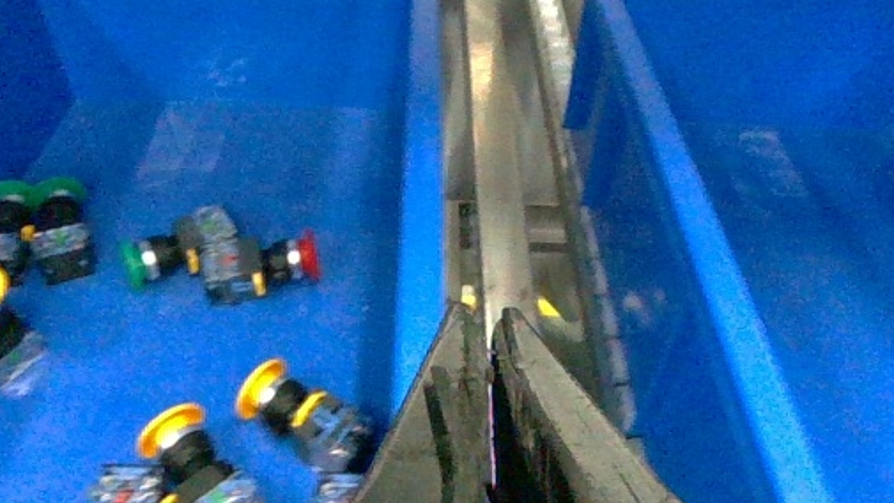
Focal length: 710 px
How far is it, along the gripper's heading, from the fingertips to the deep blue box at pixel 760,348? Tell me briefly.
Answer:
The deep blue box at pixel 760,348: 0.129 metres.
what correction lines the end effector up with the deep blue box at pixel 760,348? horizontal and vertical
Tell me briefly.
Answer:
You'd go 0.129 metres right and 0.130 metres down.
